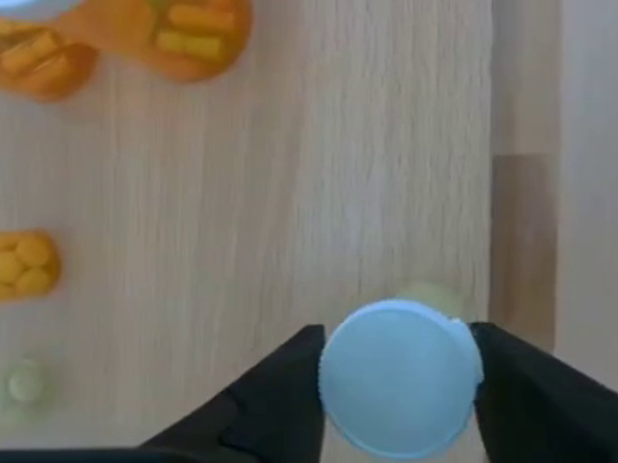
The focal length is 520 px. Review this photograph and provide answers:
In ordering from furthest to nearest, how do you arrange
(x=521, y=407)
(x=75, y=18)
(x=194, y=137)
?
1. (x=194, y=137)
2. (x=75, y=18)
3. (x=521, y=407)

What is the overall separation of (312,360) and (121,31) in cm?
8.5

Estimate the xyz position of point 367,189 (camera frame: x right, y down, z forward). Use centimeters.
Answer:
(1.7, -1.2, 14.8)

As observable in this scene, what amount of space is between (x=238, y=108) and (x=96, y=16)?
53 millimetres

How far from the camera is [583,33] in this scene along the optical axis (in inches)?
6.73

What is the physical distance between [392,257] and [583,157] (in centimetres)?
8.1

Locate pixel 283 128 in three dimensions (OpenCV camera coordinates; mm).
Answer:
(-7, -30, 155)

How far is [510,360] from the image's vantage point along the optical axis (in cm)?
8.2

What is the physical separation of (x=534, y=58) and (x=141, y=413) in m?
0.177

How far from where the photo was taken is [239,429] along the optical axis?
6.3 centimetres

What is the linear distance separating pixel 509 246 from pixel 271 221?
85 mm

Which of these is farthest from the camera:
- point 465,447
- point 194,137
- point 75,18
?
point 194,137

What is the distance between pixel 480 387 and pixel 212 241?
0.097 meters

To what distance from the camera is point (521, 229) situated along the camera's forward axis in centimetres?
17.8

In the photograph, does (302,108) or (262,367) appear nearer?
(262,367)

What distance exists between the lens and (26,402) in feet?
0.591

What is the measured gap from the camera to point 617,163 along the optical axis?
0.552ft

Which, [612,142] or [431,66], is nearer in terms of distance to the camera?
[431,66]

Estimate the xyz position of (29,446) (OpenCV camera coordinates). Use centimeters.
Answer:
(-9.7, 7.5, 18.6)

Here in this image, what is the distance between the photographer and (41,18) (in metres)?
0.102

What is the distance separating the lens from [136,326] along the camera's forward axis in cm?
17.1

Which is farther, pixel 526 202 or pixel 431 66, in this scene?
pixel 526 202

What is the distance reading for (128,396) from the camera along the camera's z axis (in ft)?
0.565
